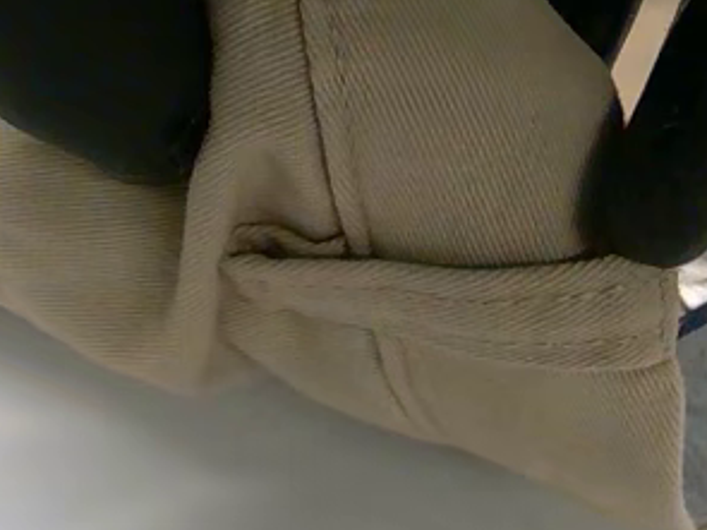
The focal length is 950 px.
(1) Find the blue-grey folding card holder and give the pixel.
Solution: No blue-grey folding card holder in view, so I can't say.
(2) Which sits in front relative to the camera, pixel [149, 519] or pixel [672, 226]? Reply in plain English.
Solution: Pixel [672, 226] is closer to the camera.
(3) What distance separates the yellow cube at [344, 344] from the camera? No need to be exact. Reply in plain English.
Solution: I can't answer that: there isn't a yellow cube in the photo.
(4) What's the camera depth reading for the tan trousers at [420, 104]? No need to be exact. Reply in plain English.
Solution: About 103 mm.
